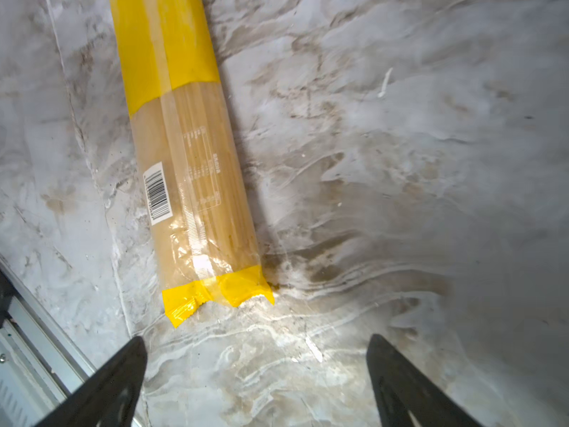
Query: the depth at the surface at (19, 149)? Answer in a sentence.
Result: It's 253 mm away.
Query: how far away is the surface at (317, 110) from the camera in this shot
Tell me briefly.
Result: Estimated at 170 mm.
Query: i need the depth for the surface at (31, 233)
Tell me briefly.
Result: Close to 242 mm.
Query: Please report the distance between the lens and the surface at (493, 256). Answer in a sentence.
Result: It's roughly 144 mm from the lens.
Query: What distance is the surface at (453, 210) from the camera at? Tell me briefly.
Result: About 149 mm.
